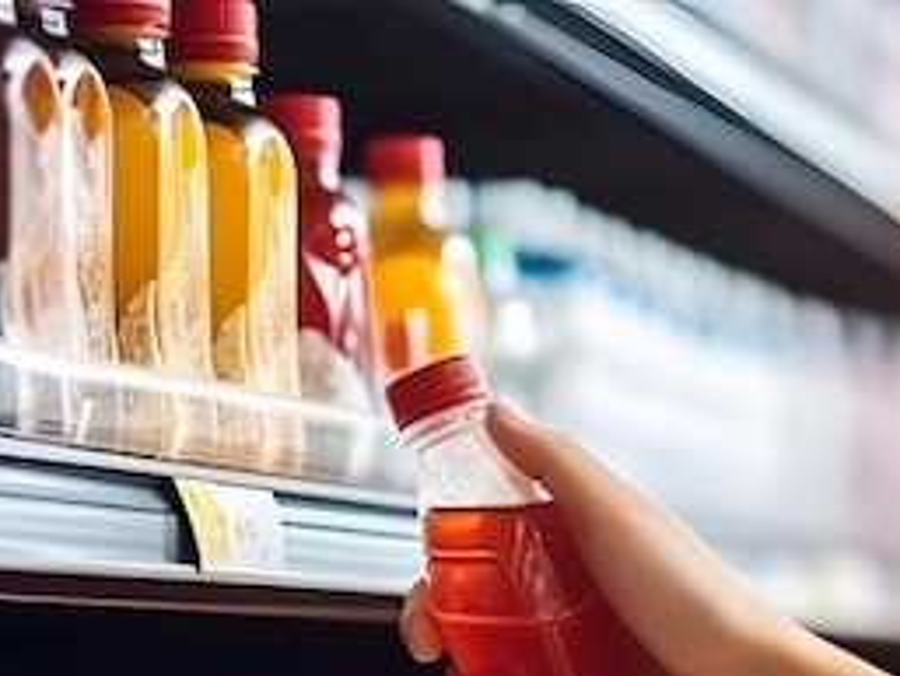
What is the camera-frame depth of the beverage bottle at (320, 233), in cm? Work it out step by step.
Edge pixels: (306, 92), (348, 409)
Actual span across the line of sight ≈ 18.8 cm
Apparent span = √((348 − 306)² + (409 − 92)²) = 320 px
Focal length ≈ 3310 px
Depth = focal length × actual span / apparent span = 3310 × 18.8 / 320 = 194.5 cm
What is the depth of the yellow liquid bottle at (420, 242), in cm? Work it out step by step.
Edge pixels: (406, 134), (437, 359)
Actual span across the line of sight ≈ 14.5 cm
Apparent span = √((437 − 406)² + (359 − 134)²) = 227 px
Depth = focal length × actual span / apparent span = 3310 × 14.5 / 227 = 211.4 cm
